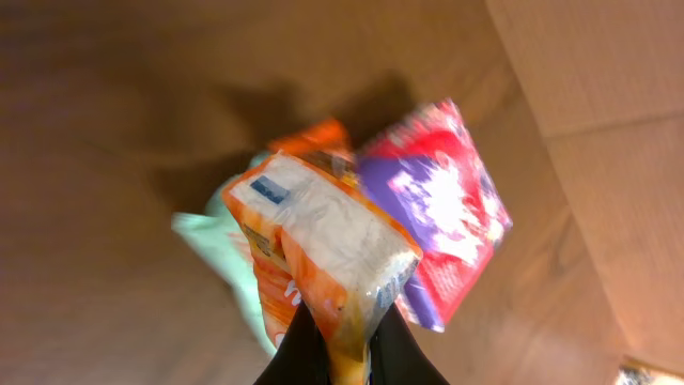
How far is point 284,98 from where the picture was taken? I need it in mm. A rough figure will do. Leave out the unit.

258

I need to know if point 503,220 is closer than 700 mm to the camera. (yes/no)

yes

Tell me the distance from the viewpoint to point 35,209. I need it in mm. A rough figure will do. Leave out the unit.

179

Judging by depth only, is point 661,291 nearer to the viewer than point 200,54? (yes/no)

no

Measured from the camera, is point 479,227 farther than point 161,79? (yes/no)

yes

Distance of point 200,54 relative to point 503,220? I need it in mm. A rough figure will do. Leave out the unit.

262

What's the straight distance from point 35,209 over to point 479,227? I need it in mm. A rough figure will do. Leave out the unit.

279

